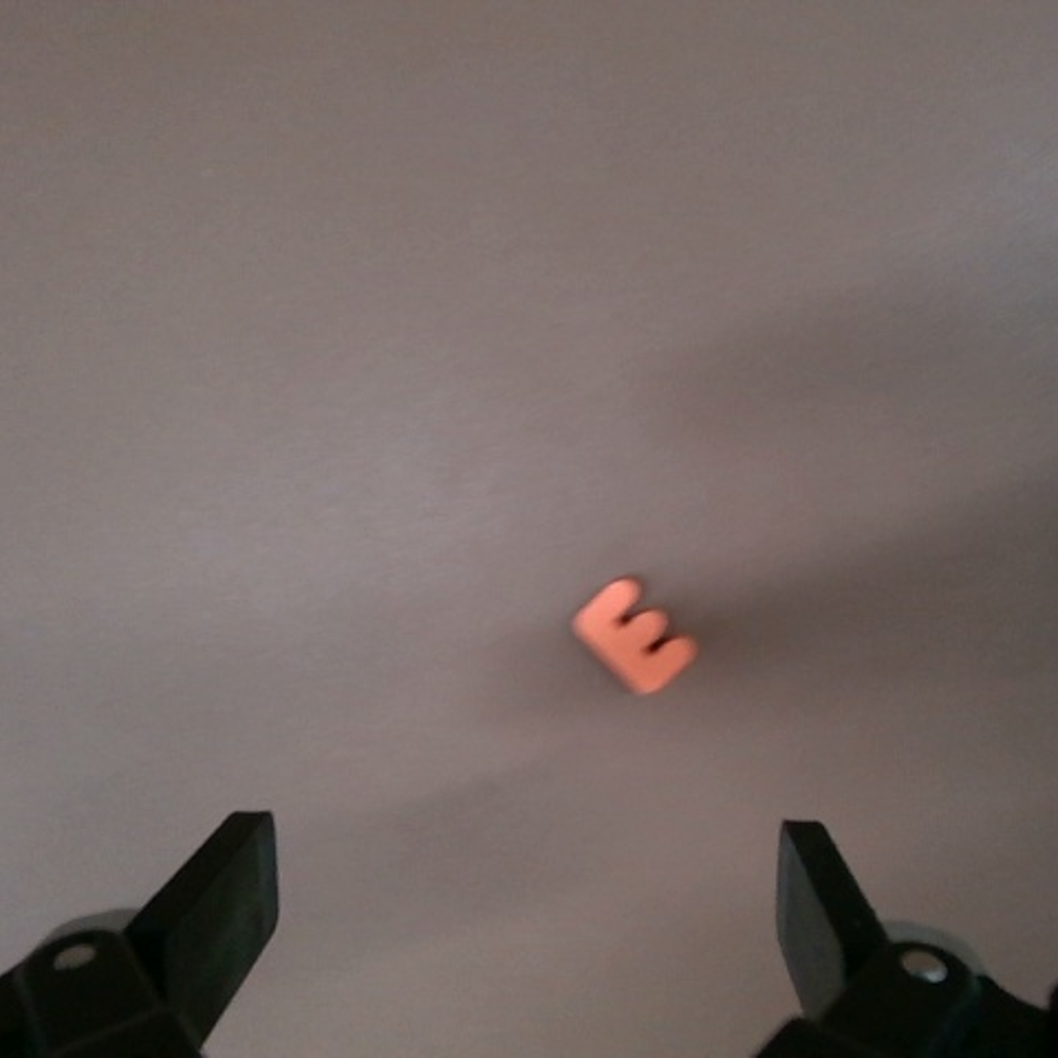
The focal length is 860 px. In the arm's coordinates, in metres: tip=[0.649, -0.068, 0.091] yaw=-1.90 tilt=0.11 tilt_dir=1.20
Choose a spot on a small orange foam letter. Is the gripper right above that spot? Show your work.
Small orange foam letter: at (631, 644)
Where the gripper would land: (584, 717)
Error right in the picture ≈ 0.015 m
Error up in the picture ≈ 0.024 m
Picture right, in the arm's axes = (cos(yaw), sin(yaw)) = (cos(-1.90), sin(-1.90)) = (-0.323, -0.946)
Picture up, in the arm's axes = (-sin(yaw), cos(yaw)) = (0.946, -0.323)
Move = error right × picture right + error up × picture up = 0.015 × (-0.323, -0.946) + 0.024 × (0.946, -0.323) = (0.018, -0.022) m
New position = tip + move = (0.649, -0.068) + (0.018, -0.022) = (0.667, -0.090) m
Distance to move = √(0.018² + (-0.022)²) = 0.028 m
Lined up (within 0.02 m)? 0.028 ≥ 0.02, so no
